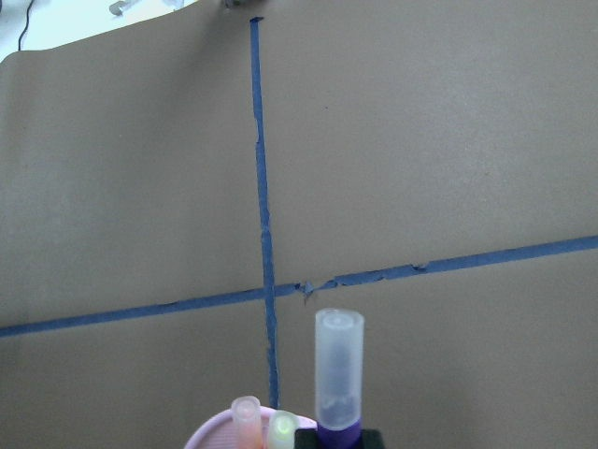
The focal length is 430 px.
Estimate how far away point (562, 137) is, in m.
0.38
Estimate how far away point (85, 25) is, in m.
0.80
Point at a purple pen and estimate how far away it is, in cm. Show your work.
Position in the image: (339, 327)
Edge pixels: (315, 378), (360, 379)
Span in pixels = √((360 − 315)² + (379 − 378)²) = 45 px
Physical span ≈ 1.4 cm
Depth = focal length × physical span ÷ span in pixels = 430 × 1.4 ÷ 45 = 13.4 cm
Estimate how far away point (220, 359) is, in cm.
37.0
